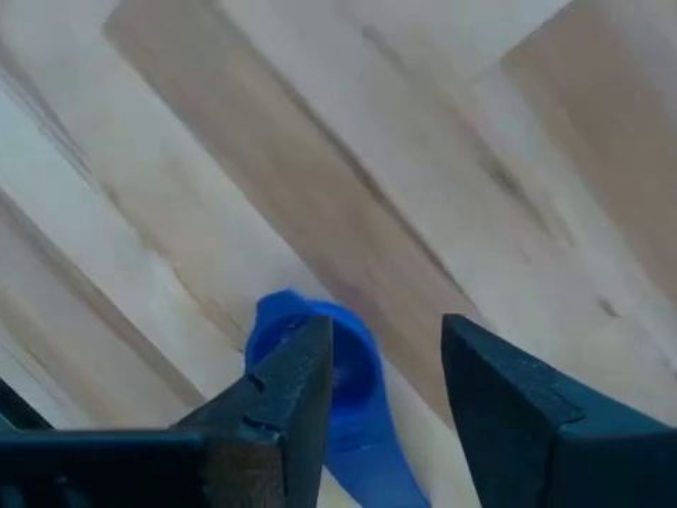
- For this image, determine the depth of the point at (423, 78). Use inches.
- It's about 6.0 in away.
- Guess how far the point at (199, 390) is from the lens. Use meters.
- Its depth is about 0.224 m.
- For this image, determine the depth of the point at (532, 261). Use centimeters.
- 16.6 cm, roughly.
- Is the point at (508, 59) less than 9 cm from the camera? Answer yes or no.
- no
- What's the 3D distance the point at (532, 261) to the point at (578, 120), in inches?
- Approximately 2.0 in.
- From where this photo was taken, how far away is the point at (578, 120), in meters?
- Depth: 0.146 m.
